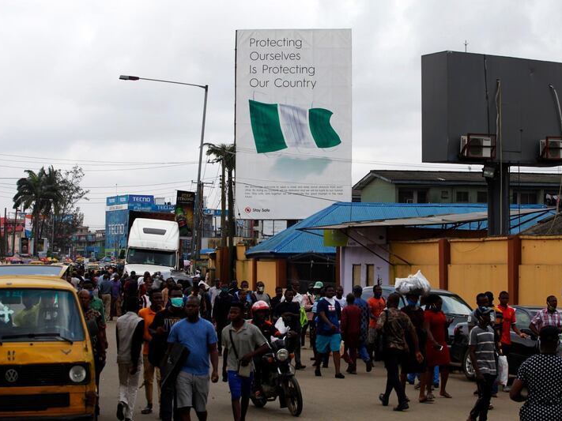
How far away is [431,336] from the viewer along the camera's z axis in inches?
564

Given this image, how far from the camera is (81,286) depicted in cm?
2182

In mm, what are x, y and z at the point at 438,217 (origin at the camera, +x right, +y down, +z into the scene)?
(5358, 242, 30519)

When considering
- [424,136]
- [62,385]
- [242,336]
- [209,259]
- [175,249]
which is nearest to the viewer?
[62,385]

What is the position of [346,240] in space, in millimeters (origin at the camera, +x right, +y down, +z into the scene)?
(2386, 1092, 32625)

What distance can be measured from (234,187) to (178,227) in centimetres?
518

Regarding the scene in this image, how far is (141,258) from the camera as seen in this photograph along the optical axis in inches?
1745

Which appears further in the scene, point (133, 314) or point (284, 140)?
point (284, 140)

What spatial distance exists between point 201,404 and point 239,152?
37735 mm

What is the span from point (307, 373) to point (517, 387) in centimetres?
1182

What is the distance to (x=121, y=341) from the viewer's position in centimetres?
1186

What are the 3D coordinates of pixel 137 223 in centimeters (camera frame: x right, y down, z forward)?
(-726, 68, 4545)

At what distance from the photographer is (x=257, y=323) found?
1286 cm

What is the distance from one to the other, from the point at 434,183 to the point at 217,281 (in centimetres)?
3823

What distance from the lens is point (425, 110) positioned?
28125mm

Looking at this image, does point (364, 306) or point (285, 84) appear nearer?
point (364, 306)

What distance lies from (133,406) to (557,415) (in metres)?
7.38

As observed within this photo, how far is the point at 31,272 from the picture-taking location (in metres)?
11.5

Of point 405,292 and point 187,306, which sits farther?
point 405,292

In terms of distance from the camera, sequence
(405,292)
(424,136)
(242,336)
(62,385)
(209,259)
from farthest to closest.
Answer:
(209,259) → (424,136) → (405,292) → (242,336) → (62,385)

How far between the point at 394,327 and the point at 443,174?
52.0m

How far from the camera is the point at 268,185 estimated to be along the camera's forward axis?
48.0 meters

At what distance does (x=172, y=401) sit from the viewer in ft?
35.9
